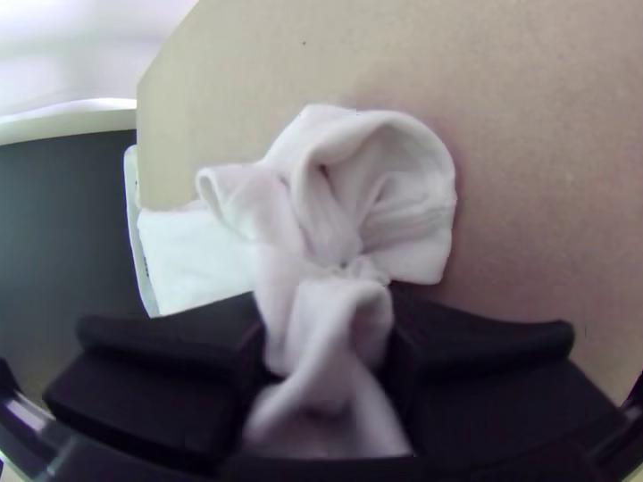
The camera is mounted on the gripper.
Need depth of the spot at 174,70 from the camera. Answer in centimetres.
It's 28.9 centimetres away.

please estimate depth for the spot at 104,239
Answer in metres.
1.258 metres or so.

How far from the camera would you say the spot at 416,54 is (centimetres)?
Approximately 8.9 centimetres.

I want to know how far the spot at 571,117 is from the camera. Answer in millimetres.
Around 59 millimetres.

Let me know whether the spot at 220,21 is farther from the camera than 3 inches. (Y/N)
Y

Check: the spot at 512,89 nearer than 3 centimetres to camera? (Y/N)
N

